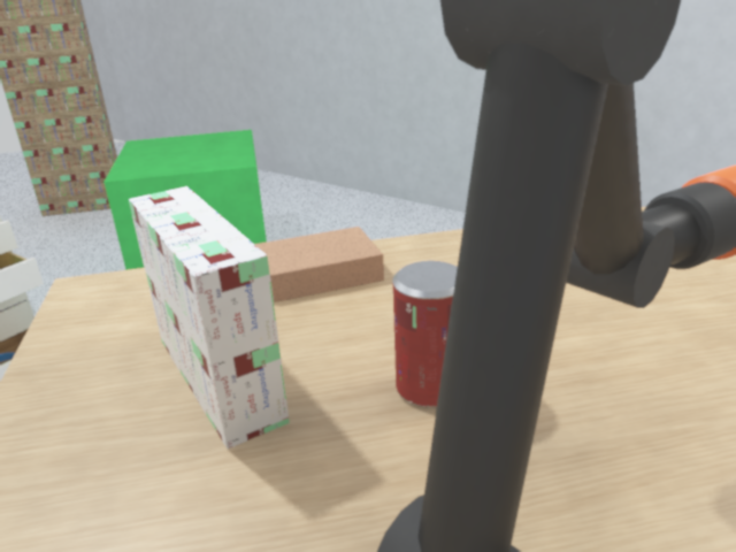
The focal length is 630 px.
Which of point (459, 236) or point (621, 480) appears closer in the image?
point (621, 480)

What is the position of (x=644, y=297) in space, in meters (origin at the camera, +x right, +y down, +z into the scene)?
(0.184, 0.014, 0.421)

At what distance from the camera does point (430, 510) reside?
0.285 meters

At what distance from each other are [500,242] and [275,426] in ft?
1.253

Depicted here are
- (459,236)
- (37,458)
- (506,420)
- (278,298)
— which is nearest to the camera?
(506,420)

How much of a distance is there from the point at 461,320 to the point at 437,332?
287mm

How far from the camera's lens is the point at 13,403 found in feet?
2.011

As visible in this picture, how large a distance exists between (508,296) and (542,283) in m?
0.013

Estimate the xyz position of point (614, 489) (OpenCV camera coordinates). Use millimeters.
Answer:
(189, 163, 484)

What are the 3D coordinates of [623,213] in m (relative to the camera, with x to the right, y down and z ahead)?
(0.137, -0.034, 0.338)

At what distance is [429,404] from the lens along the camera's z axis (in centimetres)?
57.1

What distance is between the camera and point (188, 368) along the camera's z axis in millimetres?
598

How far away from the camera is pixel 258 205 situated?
7.128ft

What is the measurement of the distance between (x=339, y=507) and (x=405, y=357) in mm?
142

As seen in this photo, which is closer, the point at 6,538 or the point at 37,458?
the point at 6,538

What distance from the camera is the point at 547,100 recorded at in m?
0.212

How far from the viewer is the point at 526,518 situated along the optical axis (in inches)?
18.24

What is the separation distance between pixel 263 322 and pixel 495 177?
12.65 inches

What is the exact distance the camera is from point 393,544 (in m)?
0.305

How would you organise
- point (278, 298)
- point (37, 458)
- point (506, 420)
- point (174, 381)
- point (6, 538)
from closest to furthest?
point (506, 420) < point (6, 538) < point (37, 458) < point (174, 381) < point (278, 298)

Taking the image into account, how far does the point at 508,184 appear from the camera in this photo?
225 mm

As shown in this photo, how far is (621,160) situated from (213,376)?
13.77 inches

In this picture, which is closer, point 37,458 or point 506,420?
point 506,420
